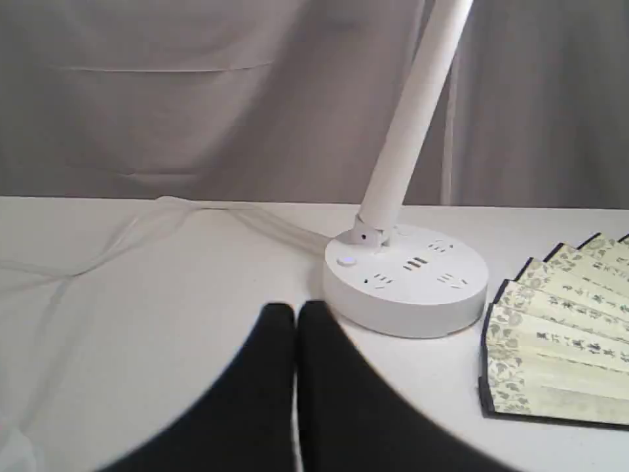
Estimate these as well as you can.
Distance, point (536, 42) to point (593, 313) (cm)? Approx. 102.5 centimetres.
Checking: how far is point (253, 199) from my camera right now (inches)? Approx. 59.9 inches.
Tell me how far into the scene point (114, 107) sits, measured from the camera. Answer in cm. Approx. 142.6 centimetres.
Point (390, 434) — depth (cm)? Approx. 7.1 centimetres.
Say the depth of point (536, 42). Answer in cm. Approx. 136.3 centimetres.
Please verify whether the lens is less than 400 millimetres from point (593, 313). No.
